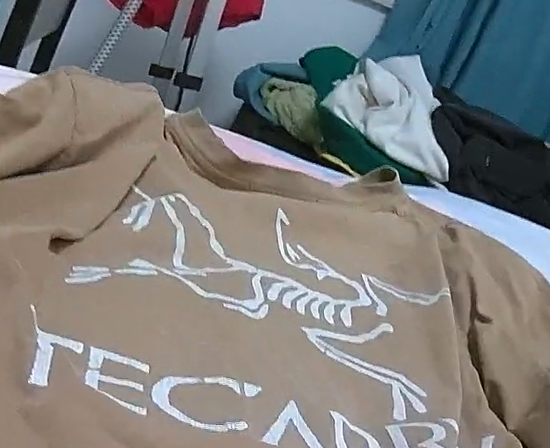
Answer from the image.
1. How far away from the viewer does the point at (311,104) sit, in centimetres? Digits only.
142.5
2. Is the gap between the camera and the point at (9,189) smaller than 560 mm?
yes
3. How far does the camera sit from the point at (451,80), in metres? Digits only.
1.656
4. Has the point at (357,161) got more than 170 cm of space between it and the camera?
no
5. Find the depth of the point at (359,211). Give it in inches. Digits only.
20.1
